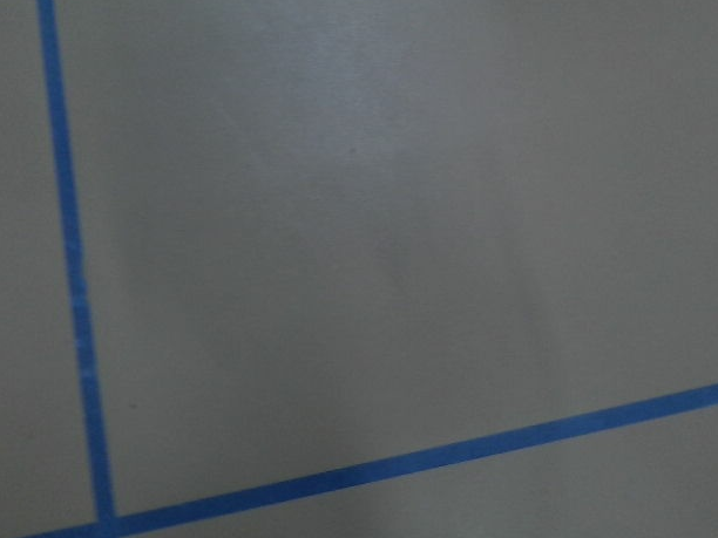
Please report the distance between the lens and the spot at pixel (630, 437). Report lengths in cm. Reply in plain English. Answer: Approximately 27cm.
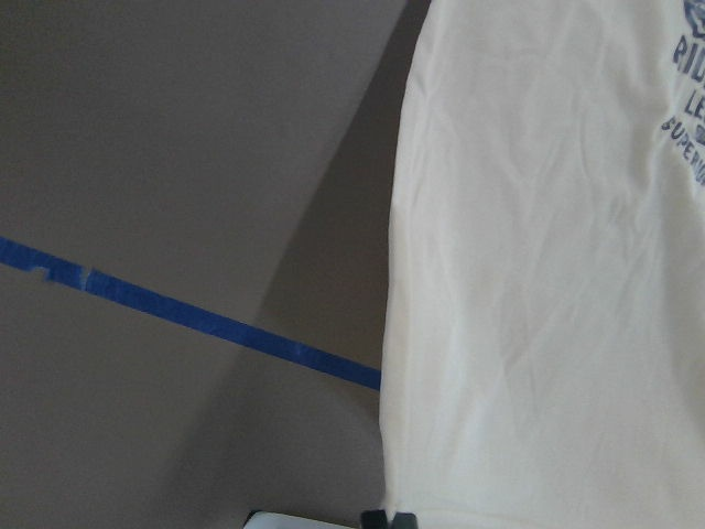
Please report the distance between the lens and the spot at pixel (299, 212). Report lengths in cm. Reply in plain English. Answer: Approximately 24cm.
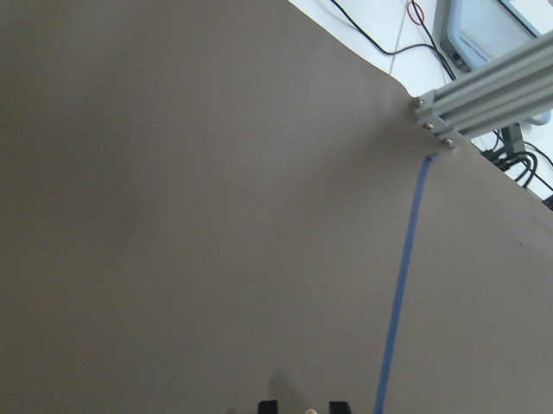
Please report the distance between the lens and the spot at pixel (239, 170). Report lengths in cm. Reply in plain English. Answer: Approximately 31cm.
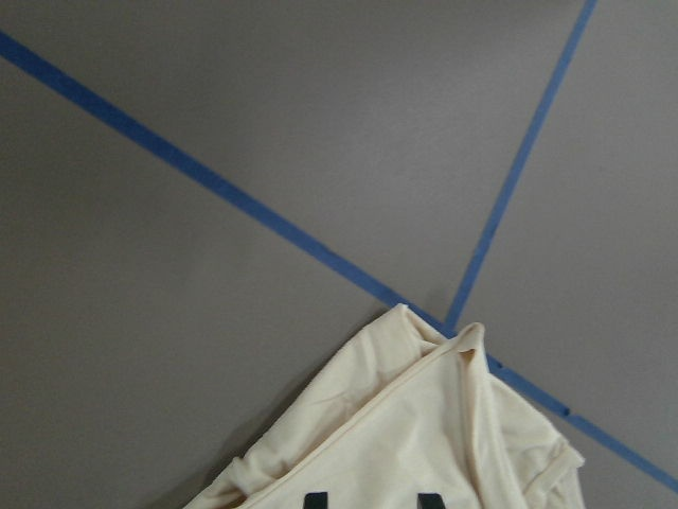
Please report the distance between the lens and the spot at pixel (30, 299). Report lengths in cm. Reply in plain English. Answer: Approximately 23cm.
